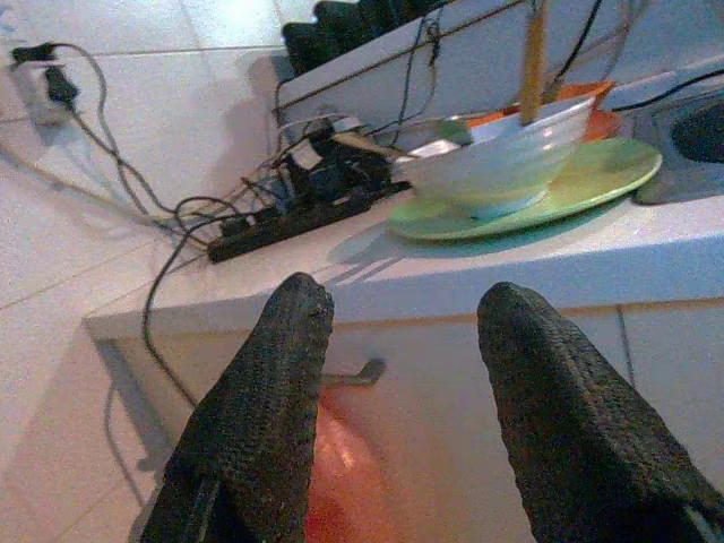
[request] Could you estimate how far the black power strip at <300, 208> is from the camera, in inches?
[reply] 26.7
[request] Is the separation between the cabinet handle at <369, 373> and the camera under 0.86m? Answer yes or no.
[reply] yes
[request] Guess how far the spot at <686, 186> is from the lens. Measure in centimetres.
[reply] 30.7
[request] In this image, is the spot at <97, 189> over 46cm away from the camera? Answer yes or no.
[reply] yes
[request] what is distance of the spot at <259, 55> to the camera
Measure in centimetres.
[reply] 99.1
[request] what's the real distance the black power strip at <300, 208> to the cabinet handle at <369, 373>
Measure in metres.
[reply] 0.345
